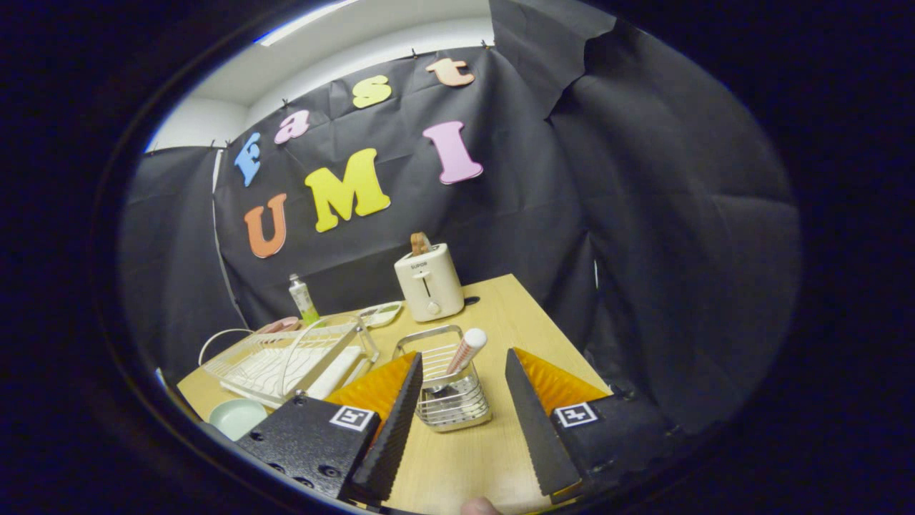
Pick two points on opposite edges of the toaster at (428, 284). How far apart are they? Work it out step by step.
True span ≈ 12.8 cm
Endpoints: (403, 293), (457, 275)
Span in pixels = √((457 - 403)² + (293 - 275)²) = 57 px
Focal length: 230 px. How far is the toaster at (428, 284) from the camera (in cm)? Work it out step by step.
Distance = focal length × true span / span in pixels = 230 × 12.8 / 57 = 51.6 cm
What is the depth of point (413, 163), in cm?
76.3
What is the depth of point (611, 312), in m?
0.73
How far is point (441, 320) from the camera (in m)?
0.49
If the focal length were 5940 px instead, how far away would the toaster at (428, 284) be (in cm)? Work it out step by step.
Distance = focal length × true span / span in pixels = 5940 × 12.8 / 57 = 1333.9 cm
